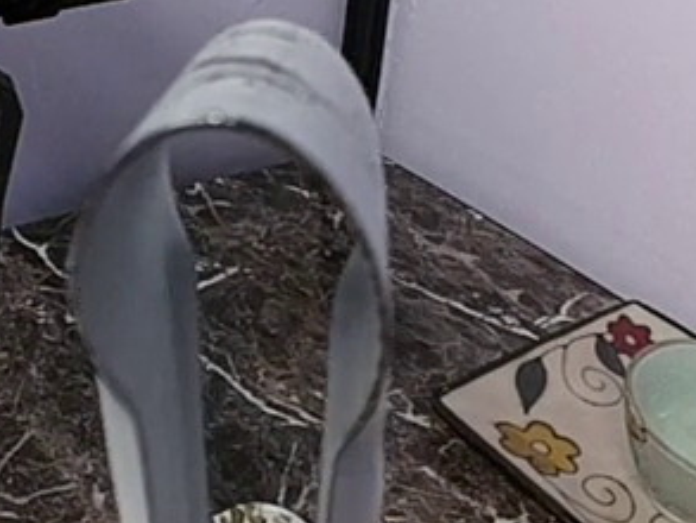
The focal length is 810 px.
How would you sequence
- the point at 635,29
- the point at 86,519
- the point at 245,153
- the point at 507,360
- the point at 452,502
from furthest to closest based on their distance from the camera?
1. the point at 245,153
2. the point at 635,29
3. the point at 507,360
4. the point at 452,502
5. the point at 86,519

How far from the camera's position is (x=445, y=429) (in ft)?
1.471

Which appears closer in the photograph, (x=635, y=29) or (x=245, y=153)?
(x=635, y=29)

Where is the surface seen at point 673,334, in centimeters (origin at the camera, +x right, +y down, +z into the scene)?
(22.8, 5.0, 53.8)

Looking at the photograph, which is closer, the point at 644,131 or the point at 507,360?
the point at 507,360

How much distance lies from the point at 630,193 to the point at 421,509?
0.329m

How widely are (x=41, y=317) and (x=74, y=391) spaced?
75 millimetres

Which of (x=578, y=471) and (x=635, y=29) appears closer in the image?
(x=578, y=471)

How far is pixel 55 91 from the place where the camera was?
59.7cm

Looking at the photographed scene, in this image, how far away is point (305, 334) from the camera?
1.673 feet

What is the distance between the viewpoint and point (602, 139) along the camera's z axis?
61.5cm

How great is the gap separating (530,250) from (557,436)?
23.4 cm

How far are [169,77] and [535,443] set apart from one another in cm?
42.3

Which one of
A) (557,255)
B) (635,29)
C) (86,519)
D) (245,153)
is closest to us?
(86,519)

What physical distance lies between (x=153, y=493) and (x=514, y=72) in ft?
2.132

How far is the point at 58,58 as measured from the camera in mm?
585

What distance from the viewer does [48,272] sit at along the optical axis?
0.528m

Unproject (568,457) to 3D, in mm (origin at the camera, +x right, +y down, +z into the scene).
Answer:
(122, 106, 426)

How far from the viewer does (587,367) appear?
1.630ft

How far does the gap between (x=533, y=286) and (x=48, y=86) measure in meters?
0.400

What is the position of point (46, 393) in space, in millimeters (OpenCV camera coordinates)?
(-165, 74, 423)

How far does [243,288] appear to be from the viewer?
54.4 cm

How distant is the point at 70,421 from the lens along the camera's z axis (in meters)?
0.409
